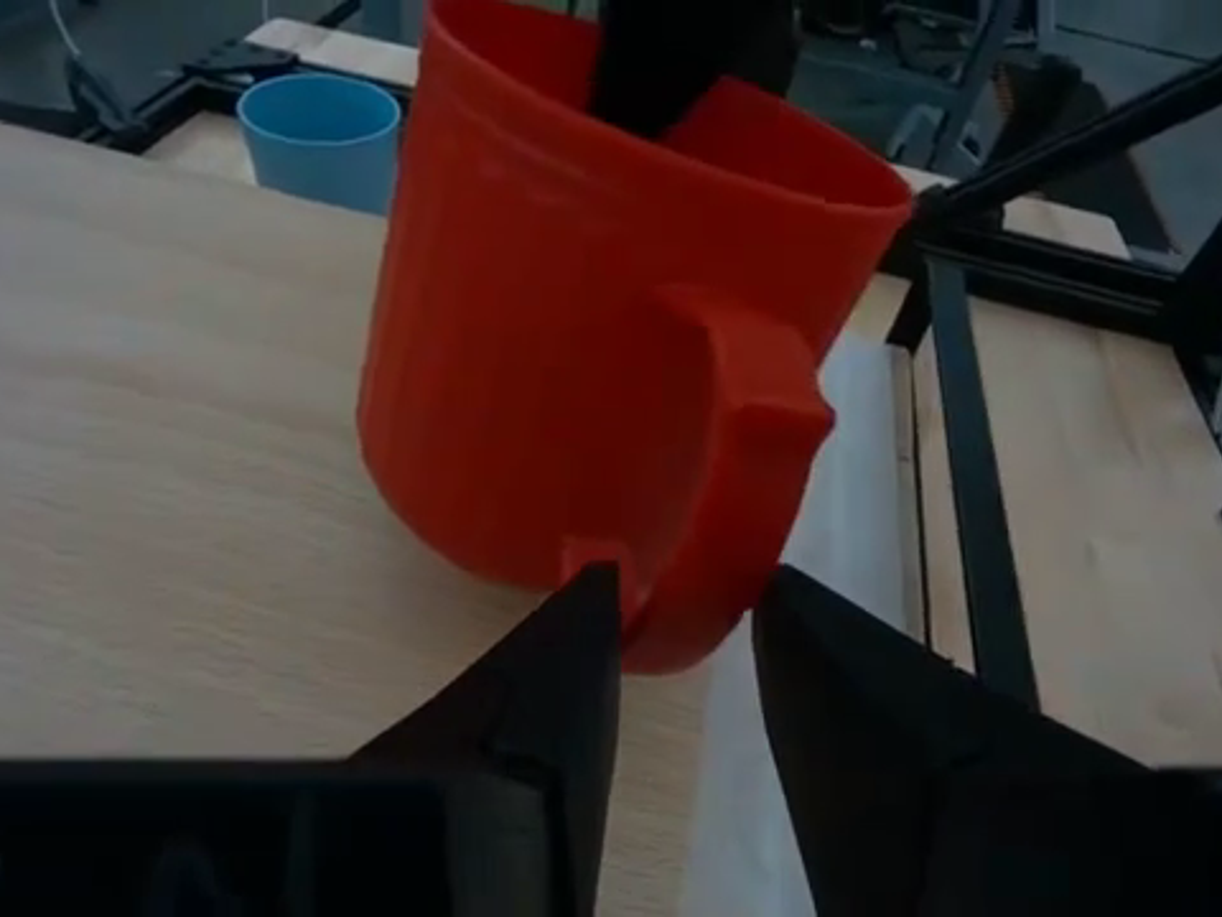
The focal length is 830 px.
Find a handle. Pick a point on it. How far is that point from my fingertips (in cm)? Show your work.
Where the fingertips would meet: at (702, 611), depth ≈ 11.0 cm
Handle: at (770, 411), depth ≈ 9.5 cm
Forward = object depth - fingertip depth = 9.5 - 11.0 = -1.5 cm
Right of the fingertips ≈ 0.6 cm
Down from the fingertips ≈ -2.5 cm
Straight-line distance = √(forward² + right² + down²) = √((-1.5)² + 0.6² + (-2.5)²) = 3.0 cm
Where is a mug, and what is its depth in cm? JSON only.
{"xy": [625, 278], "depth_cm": 11.4}
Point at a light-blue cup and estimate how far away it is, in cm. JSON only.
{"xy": [319, 118], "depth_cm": 43.8}
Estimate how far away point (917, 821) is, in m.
0.062
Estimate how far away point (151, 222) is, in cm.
25.6
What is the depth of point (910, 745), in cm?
6.3
